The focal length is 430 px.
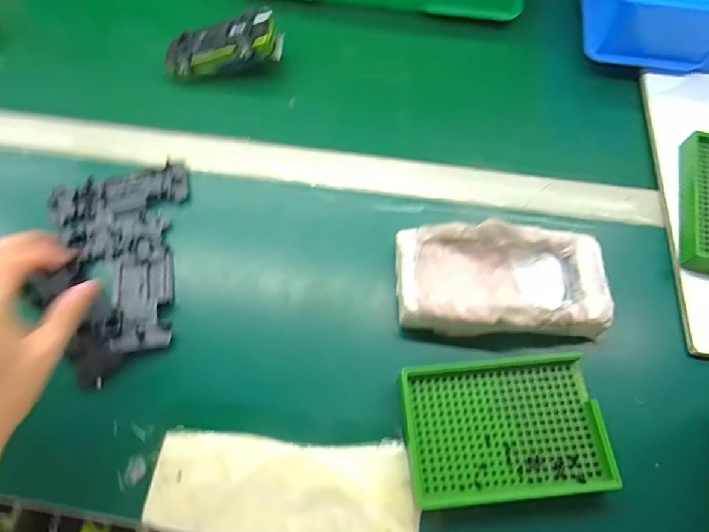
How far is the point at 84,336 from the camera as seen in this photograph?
0.358 meters

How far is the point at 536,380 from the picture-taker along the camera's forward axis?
0.326 meters

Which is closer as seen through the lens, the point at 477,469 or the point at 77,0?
the point at 477,469

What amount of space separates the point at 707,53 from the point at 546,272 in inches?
12.57

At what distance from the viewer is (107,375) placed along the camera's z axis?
0.350m

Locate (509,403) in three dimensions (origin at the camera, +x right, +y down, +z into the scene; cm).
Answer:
(11.5, 10.2, 32.0)

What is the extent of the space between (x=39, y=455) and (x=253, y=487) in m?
0.159

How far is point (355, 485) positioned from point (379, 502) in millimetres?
20

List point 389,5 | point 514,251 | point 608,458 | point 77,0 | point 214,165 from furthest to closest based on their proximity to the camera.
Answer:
point 77,0 > point 389,5 > point 214,165 > point 514,251 > point 608,458

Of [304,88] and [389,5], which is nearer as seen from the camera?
[389,5]

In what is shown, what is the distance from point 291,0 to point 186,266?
37.9 centimetres

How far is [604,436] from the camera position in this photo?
30.3cm

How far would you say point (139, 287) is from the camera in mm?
374

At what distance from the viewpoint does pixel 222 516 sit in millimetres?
306

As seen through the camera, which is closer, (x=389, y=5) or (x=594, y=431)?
(x=594, y=431)

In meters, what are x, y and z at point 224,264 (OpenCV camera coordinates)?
(-0.119, -0.002, 0.397)

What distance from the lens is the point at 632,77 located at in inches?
18.75

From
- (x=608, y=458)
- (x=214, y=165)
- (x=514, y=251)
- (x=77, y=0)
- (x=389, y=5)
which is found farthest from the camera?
(x=77, y=0)

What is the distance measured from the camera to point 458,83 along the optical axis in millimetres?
567

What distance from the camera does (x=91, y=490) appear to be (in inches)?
12.50

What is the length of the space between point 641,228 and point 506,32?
31.1 cm

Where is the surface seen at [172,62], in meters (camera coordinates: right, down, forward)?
(-0.200, -0.225, 0.471)

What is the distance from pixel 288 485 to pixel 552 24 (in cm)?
59.9
